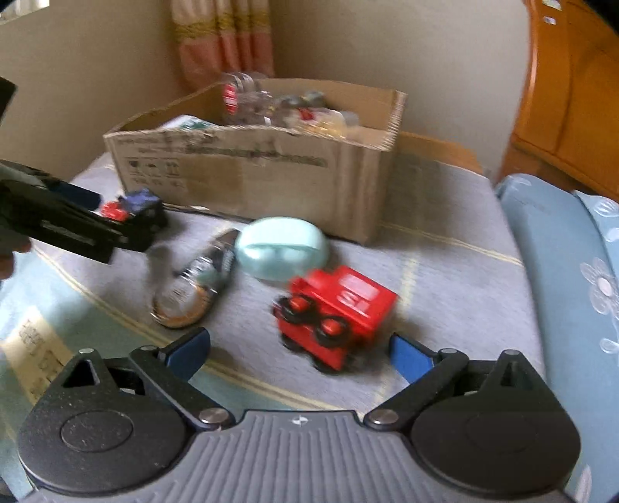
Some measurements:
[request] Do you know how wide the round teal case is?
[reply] 6.0 cm.
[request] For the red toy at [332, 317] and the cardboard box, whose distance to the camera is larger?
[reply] The cardboard box.
